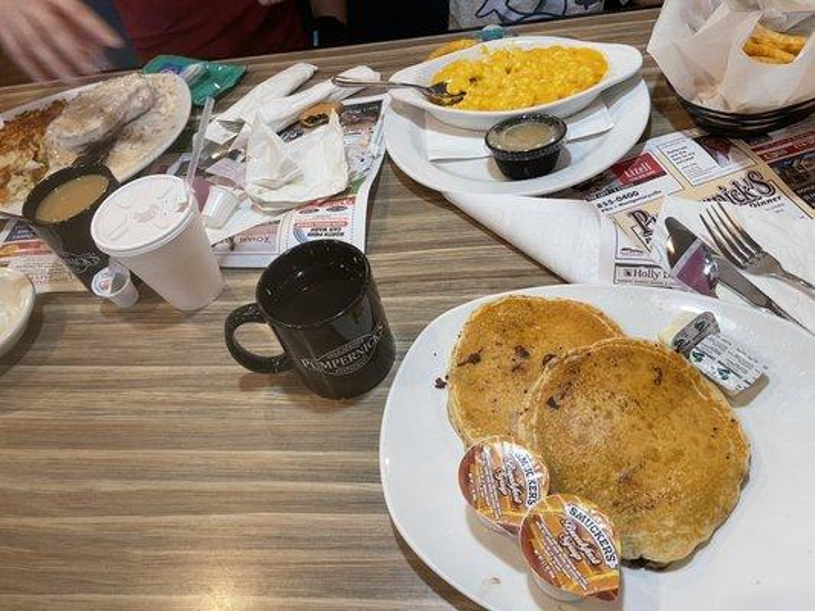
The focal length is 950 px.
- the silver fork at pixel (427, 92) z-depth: 91.9 centimeters
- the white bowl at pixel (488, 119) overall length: 23.2 centimeters
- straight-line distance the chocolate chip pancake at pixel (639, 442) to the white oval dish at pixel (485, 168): 34.4 centimeters
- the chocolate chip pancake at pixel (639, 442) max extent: 15.1 centimeters
